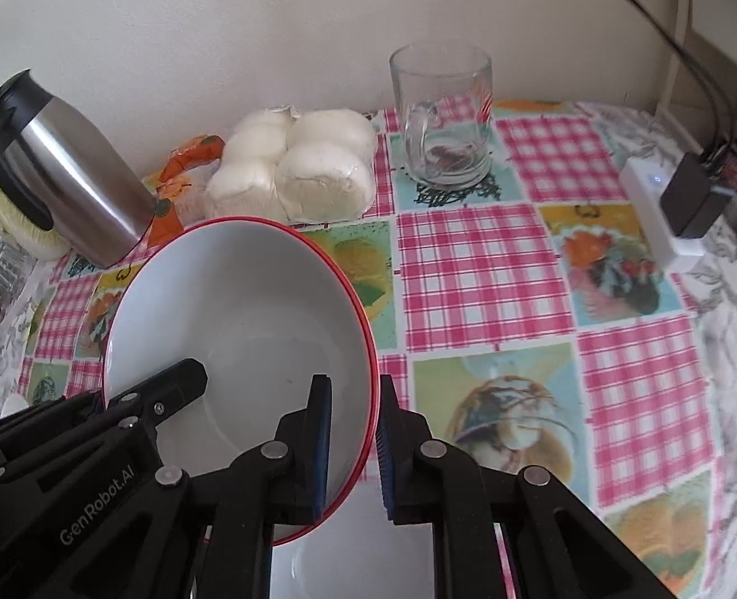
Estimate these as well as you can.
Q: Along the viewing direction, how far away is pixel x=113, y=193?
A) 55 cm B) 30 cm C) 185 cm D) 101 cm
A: B
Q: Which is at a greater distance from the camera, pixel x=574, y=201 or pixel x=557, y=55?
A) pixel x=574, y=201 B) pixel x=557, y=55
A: B
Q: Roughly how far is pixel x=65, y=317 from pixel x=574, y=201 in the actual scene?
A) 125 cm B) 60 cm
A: B
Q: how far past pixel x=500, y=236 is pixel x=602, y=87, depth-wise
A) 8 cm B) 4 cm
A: A
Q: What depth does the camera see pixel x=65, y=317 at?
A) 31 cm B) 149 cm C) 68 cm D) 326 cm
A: A
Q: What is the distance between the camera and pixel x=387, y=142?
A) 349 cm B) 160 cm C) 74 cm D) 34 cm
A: D
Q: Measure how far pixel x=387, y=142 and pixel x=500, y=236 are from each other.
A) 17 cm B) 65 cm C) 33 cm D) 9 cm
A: A
